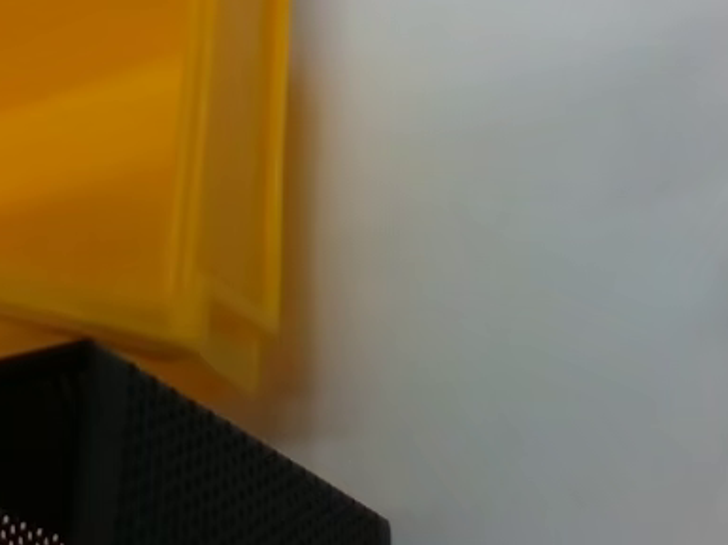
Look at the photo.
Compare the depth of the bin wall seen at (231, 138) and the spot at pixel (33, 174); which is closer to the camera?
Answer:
Should be the bin wall seen at (231, 138).
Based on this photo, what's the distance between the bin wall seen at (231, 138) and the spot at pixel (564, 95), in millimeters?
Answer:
I get 83 millimeters.
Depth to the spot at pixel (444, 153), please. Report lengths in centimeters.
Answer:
Roughly 28.6 centimeters.
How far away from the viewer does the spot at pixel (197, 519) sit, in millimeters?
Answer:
Looks like 173 millimeters.
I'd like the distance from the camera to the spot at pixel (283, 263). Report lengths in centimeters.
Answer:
It's 29.2 centimeters away.
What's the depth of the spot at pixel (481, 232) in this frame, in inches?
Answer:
Around 10.7 inches.
